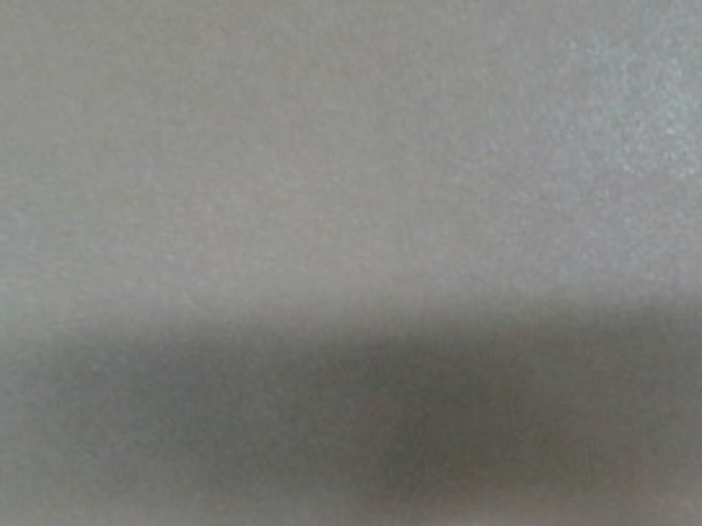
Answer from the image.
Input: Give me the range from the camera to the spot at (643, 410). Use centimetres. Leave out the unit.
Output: 14.6
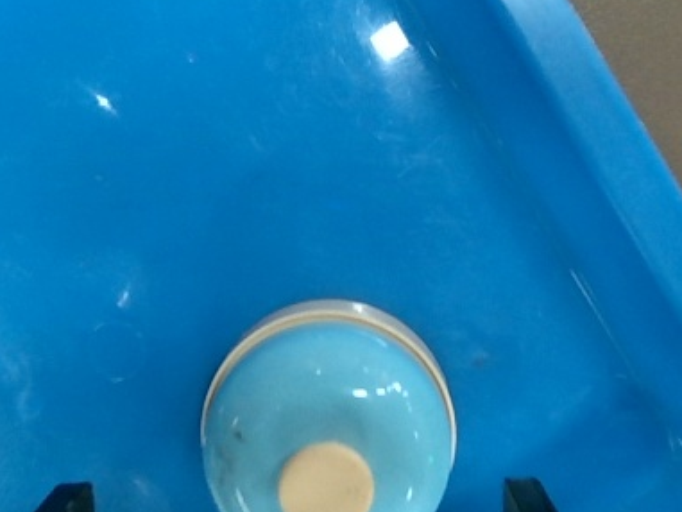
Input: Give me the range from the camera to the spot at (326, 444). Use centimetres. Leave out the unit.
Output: 14.6
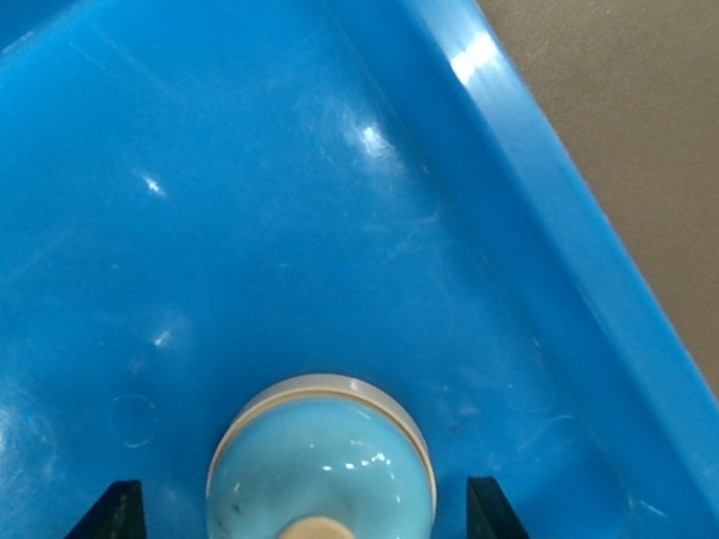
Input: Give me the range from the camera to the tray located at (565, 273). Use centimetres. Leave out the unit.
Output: 13.1
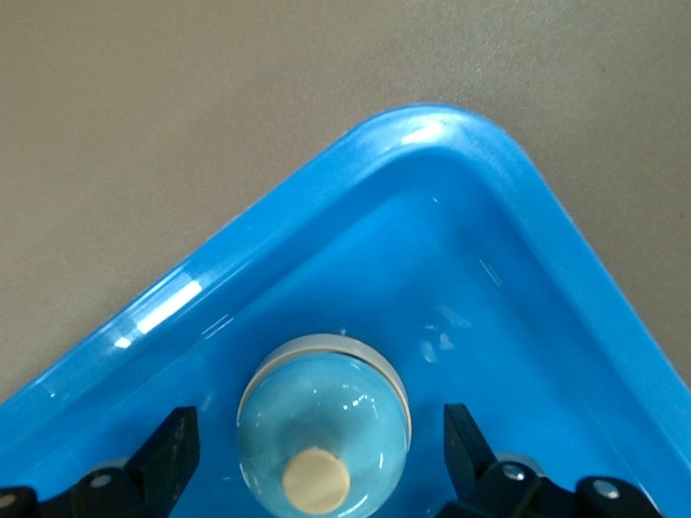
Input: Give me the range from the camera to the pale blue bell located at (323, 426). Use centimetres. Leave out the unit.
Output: 12.8
